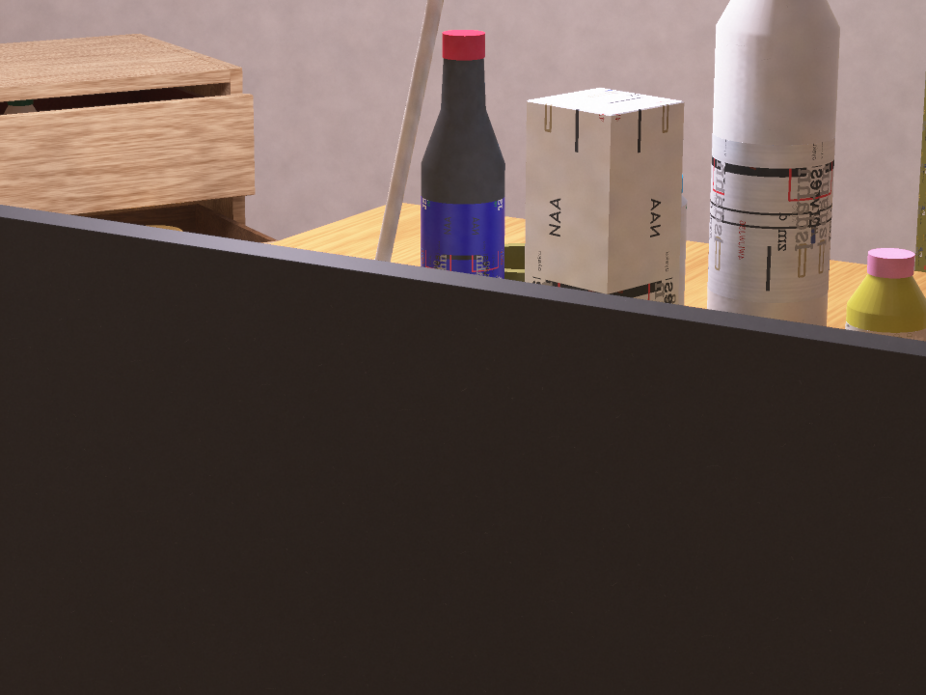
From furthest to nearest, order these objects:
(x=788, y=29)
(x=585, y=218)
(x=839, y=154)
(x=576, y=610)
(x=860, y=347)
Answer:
(x=839, y=154) → (x=788, y=29) → (x=585, y=218) → (x=576, y=610) → (x=860, y=347)

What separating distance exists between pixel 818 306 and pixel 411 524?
2.613 feet

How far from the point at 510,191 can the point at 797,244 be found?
7.511 feet

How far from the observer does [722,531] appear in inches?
37.80

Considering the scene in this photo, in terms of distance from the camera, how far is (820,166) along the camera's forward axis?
5.721 feet

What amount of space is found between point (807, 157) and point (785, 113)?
37 millimetres

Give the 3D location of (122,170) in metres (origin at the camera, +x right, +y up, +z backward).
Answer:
(-0.392, 0.204, -2.819)

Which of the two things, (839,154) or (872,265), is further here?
(839,154)

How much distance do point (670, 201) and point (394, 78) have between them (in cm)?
245.7

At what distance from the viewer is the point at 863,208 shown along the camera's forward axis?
3.878 m

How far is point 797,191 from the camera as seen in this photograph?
5.705 ft

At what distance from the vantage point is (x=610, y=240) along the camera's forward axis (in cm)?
157.2

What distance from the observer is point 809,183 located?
174.1cm

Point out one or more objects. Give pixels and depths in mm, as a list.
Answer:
- bottle (463, 169): 1711 mm

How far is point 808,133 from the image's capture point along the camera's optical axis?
173.0 centimetres

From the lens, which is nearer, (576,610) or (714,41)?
(576,610)

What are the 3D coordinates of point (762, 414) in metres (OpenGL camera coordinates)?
(0.115, -0.026, -0.939)

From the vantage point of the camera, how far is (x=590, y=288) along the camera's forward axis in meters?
1.590
